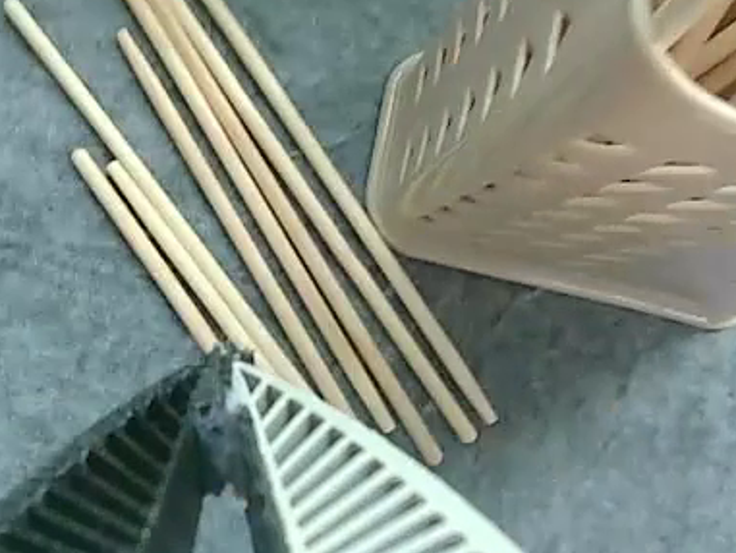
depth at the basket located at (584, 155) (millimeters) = 182
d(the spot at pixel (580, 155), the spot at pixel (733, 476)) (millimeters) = 174
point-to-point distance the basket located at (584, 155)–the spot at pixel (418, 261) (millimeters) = 114
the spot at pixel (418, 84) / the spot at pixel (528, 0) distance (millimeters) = 81
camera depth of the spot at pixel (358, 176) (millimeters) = 290
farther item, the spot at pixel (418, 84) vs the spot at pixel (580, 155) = spot at pixel (418, 84)
